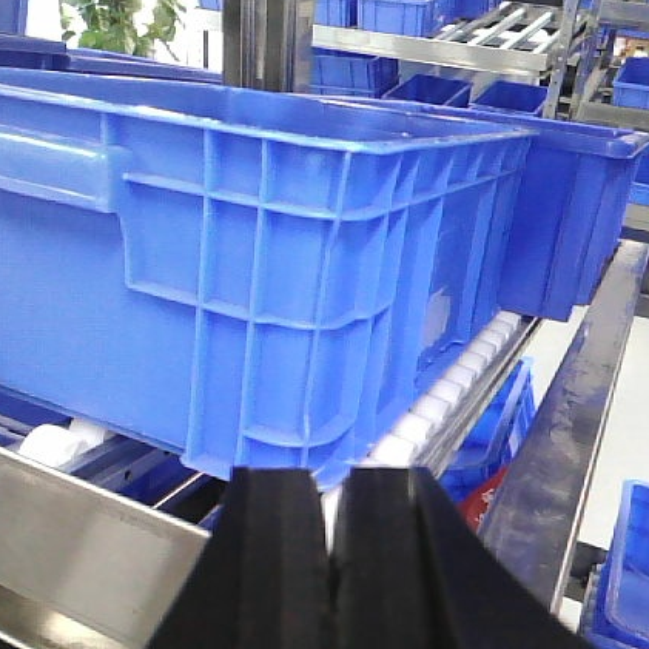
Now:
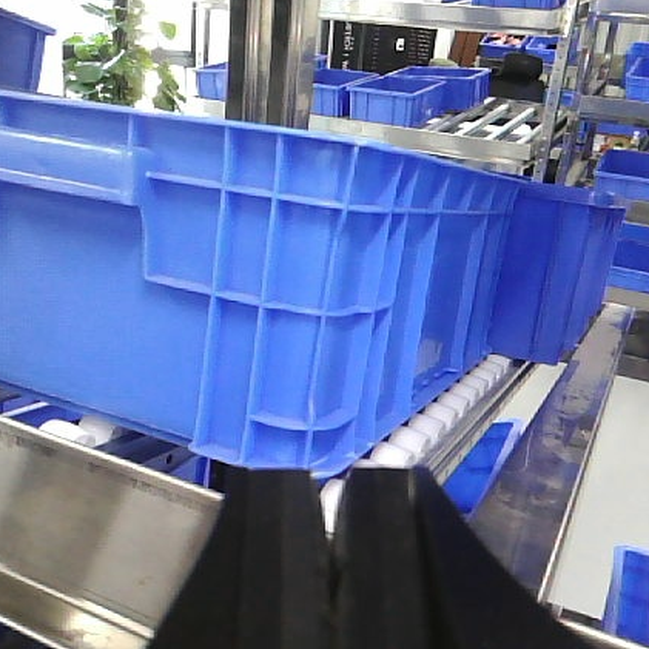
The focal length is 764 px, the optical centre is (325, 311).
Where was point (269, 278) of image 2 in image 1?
[257, 291]
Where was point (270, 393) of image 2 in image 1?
[263, 407]
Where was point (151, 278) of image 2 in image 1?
[134, 286]
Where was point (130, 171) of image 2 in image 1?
[105, 176]
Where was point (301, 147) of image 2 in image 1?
[288, 152]
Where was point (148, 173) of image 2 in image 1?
[125, 175]
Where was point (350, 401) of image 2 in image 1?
[348, 407]
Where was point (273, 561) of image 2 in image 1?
on the gripper
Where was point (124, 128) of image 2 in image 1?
[97, 125]
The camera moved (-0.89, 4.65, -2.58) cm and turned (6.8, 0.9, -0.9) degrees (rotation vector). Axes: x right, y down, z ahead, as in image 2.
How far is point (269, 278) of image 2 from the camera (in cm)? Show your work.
Same point in image 1: (257, 291)
Lens distortion: small
With the camera's turn undone = (257, 291) rotated by (-6.8, -0.9, 0.9) degrees = (244, 381)
Shift in y = 381 - 278 = 103 px
Pixels from centre = 381 - 311 = 70 px
Depth = (focal length * move down - pixels from centre * move ahead) / shift = (764 * 4.65 - 70 * (-2.58)) / 103 = (3552.6 - (-180.6)) / 103 = 3733.2 / 103 = 36.2 cm
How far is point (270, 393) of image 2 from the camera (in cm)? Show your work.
Same point in image 1: (263, 407)
Lens distortion: small
With the camera's turn undone = (263, 407) rotated by (-6.8, -0.9, 0.9) degrees = (247, 500)
Shift in y = 500 - 393 = 107 px
Pixels from centre = 500 - 311 = 189 px
Depth = (focal length * move down - pixels from centre * move ahead) / shift = (764 * 4.65 - 189 * (-2.58)) / 107 = (3552.6 - (-487.62)) / 107 = 4040.22 / 107 = 37.8 cm
